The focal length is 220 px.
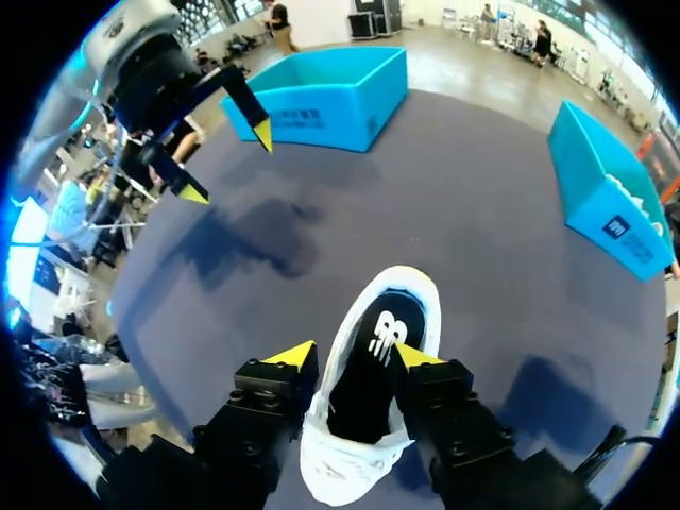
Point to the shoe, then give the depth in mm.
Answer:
(398, 292), 179 mm

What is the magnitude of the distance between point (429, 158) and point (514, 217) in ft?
0.596

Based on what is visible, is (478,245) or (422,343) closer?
(422,343)

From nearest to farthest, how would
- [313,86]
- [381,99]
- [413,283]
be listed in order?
[413,283], [313,86], [381,99]

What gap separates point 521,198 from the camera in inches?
11.96

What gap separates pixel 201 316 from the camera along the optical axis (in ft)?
0.998

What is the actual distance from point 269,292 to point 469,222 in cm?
31.1

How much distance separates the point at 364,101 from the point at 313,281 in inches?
11.65

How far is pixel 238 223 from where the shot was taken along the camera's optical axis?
36.5cm

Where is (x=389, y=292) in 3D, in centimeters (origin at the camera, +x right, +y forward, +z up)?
(2.8, 18.3, -2.6)

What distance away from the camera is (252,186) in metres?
0.398

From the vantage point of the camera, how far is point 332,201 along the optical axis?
1.144 feet

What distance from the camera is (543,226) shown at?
0.277 meters

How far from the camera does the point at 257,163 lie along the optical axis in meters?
0.428

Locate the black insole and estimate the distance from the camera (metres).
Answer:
(367, 372), 0.191 metres

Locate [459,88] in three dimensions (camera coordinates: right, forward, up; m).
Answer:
(0.315, 0.469, 0.521)

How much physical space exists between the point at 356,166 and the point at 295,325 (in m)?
0.282

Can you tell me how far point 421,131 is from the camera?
1.293 ft

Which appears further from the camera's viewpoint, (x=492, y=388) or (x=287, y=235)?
(x=287, y=235)
